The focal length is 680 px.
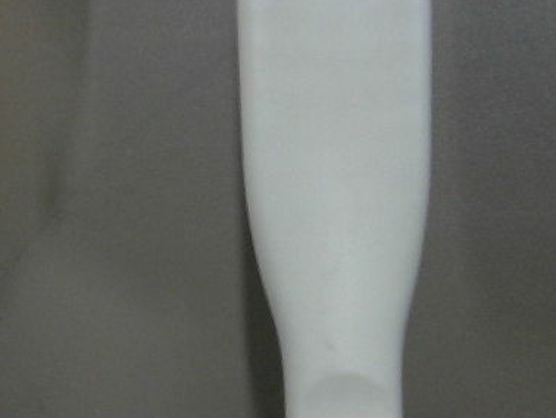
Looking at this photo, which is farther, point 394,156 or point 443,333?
point 443,333

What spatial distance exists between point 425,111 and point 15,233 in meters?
0.18

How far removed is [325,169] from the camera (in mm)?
117

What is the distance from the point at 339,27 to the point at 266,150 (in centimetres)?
2.4

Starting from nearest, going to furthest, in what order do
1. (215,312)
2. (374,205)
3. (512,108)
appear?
(374,205)
(512,108)
(215,312)

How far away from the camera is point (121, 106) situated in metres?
0.24

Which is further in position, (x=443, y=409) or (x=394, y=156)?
(x=443, y=409)

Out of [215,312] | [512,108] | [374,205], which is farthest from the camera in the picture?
[215,312]

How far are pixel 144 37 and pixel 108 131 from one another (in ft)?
0.12

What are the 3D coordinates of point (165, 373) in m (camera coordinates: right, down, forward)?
(-0.041, 0.060, 0.251)

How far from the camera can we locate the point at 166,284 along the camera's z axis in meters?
0.25

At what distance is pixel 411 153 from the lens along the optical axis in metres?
0.12

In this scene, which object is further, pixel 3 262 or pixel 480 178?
pixel 3 262

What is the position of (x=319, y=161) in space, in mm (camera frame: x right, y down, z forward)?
(7, -8, 117)

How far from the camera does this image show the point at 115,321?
25.2 cm

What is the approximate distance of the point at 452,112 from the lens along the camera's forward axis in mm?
226

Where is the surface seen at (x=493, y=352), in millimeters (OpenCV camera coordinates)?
(73, 48, 231)

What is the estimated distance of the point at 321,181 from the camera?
117 millimetres

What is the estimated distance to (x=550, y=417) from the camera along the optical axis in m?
0.23

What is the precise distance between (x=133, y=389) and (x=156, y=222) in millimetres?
62

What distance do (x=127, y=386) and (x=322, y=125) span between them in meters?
0.17

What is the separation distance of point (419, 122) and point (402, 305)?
3.3cm

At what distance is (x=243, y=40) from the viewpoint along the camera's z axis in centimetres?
11.9
